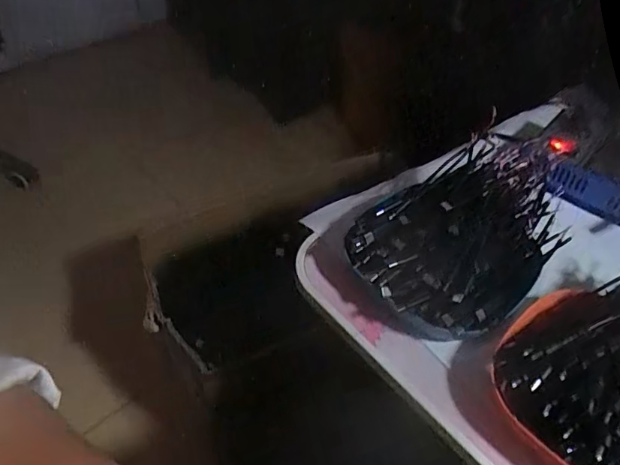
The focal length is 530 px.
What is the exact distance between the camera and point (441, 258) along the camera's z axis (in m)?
0.373

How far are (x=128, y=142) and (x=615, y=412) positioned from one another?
695mm

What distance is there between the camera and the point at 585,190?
459 mm

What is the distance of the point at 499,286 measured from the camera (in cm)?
37.6

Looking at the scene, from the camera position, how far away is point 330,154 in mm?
841

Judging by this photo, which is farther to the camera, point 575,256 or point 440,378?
point 575,256

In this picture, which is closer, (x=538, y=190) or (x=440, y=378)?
(x=440, y=378)

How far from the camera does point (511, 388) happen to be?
0.327 metres

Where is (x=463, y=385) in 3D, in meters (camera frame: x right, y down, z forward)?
(0.107, 0.107, 0.371)

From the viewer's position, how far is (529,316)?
38.1cm

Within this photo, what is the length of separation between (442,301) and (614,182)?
226 millimetres

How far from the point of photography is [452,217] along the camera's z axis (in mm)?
382

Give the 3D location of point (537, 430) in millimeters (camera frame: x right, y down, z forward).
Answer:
(137, 119, 318)

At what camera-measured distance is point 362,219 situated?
423 millimetres

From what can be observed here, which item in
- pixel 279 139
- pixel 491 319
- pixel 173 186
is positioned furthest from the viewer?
pixel 173 186

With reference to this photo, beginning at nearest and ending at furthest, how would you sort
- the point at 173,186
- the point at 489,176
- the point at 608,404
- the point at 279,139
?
the point at 608,404 → the point at 489,176 → the point at 279,139 → the point at 173,186

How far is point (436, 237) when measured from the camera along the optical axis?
0.378 metres

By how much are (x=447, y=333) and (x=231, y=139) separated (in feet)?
1.703

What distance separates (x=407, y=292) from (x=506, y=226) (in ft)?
0.324

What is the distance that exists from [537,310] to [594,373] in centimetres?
8.7

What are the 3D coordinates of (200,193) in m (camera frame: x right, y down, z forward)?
(-0.187, -0.066, 0.903)

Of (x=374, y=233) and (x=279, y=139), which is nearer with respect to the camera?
(x=374, y=233)

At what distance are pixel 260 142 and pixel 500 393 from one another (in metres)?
0.557
